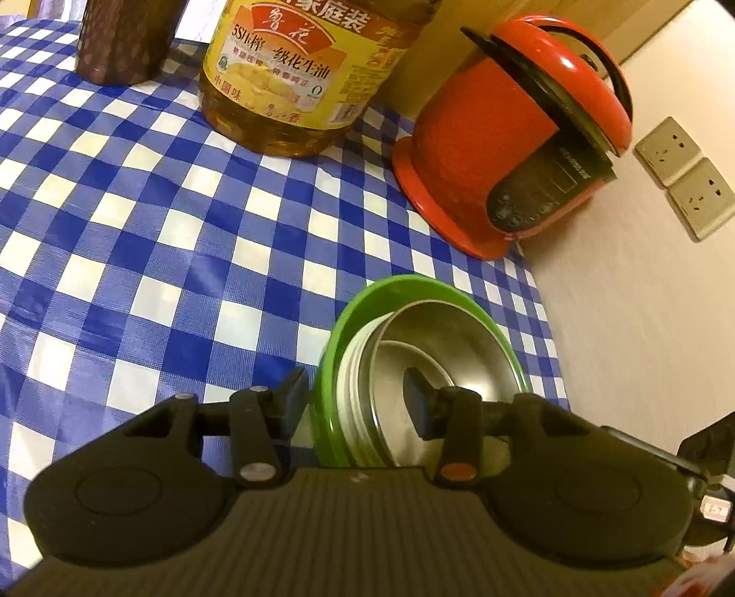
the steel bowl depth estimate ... 196 mm.
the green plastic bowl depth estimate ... 134 mm.
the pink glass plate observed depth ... No pink glass plate in view.
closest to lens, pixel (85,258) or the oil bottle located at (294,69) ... Pixel (85,258).
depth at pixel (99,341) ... 150 mm.
